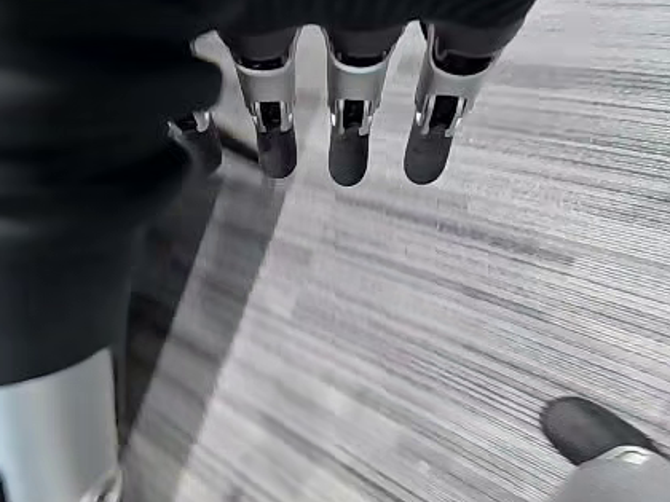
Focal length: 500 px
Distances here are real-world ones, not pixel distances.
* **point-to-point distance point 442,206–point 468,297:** 0.125 metres
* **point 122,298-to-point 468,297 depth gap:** 0.562 metres
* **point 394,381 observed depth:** 0.649 metres
